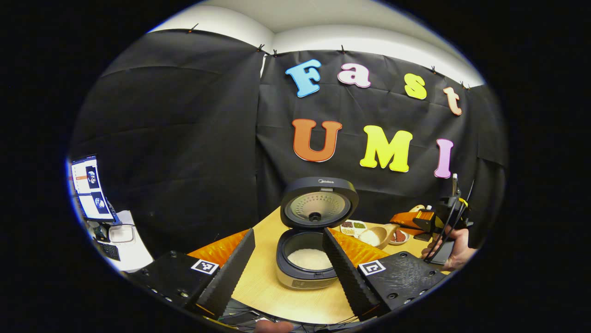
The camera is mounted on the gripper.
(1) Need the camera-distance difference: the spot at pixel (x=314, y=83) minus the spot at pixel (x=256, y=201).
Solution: roughly -19.2 cm
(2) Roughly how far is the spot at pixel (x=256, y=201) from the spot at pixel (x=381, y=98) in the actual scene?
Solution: roughly 118.7 cm
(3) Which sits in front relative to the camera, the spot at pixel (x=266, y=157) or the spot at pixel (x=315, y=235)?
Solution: the spot at pixel (x=315, y=235)
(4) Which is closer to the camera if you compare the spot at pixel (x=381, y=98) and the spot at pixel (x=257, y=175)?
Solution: the spot at pixel (x=381, y=98)
